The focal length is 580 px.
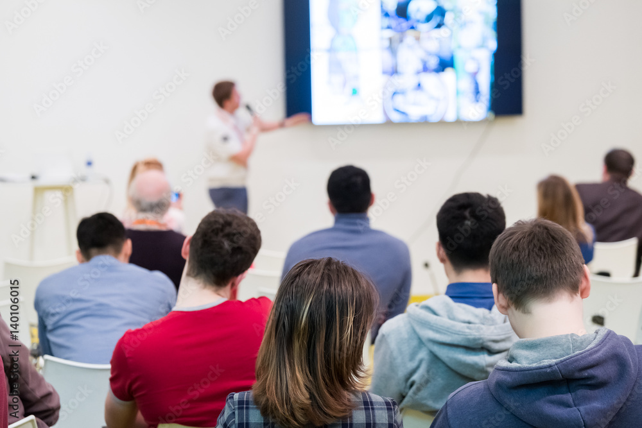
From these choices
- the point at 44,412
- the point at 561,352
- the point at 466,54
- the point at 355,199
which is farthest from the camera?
the point at 466,54

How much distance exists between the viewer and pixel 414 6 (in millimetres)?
4945

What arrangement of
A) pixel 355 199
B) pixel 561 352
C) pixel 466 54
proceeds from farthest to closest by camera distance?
pixel 466 54
pixel 355 199
pixel 561 352

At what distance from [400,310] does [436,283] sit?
2802 mm

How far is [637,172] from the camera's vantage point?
5160 millimetres

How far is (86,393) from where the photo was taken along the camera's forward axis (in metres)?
1.71

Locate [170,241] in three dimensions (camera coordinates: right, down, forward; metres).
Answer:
(-0.73, 0.13, 2.81)

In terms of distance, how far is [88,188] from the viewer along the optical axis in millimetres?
5383

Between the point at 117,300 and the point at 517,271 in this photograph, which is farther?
the point at 117,300

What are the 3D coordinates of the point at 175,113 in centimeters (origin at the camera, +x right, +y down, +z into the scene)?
(-133, -92, 529)

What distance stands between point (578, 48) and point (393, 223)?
2224mm

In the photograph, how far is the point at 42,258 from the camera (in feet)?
17.6

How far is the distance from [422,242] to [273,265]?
215 centimetres

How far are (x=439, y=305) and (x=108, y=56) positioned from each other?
468 cm

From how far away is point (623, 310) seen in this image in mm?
2551

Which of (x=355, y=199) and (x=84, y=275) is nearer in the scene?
(x=84, y=275)

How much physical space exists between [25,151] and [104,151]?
2.35ft

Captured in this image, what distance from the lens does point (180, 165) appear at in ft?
17.6

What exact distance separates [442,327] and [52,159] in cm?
424

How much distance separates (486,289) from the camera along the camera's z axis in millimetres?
1579

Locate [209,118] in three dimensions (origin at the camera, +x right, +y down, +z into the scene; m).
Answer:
(-0.91, -0.78, 4.71)

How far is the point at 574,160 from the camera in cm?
522

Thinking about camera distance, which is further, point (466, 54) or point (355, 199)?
point (466, 54)
